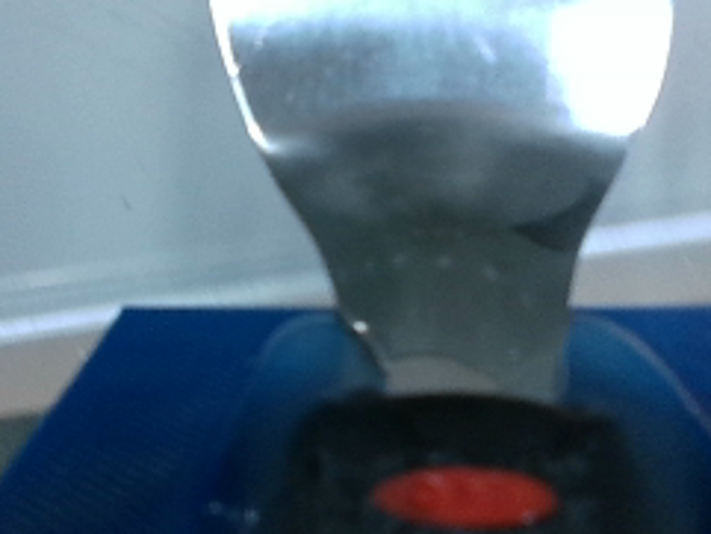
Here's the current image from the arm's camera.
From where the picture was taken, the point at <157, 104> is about 21.0cm away.
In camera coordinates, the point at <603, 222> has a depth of 18.9cm.
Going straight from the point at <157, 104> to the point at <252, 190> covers 3.5cm.
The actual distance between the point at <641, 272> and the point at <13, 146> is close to 14.3cm.
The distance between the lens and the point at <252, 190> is 19.6cm.
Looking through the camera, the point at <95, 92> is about 21.3cm away.
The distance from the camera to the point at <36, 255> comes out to 19.2cm.
